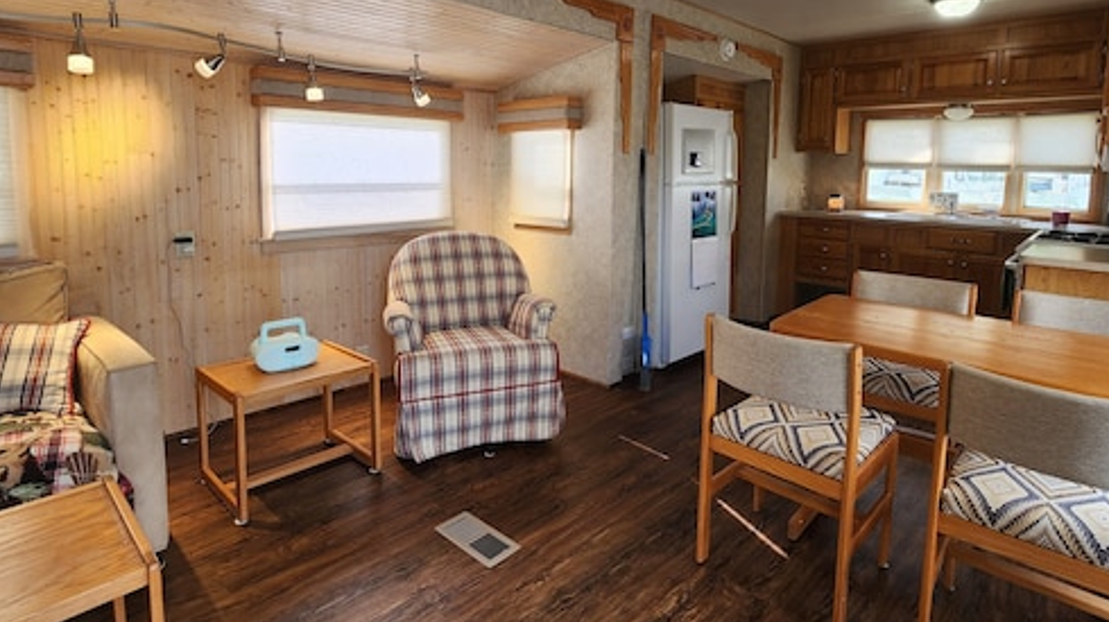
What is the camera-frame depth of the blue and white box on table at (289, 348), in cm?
264.5
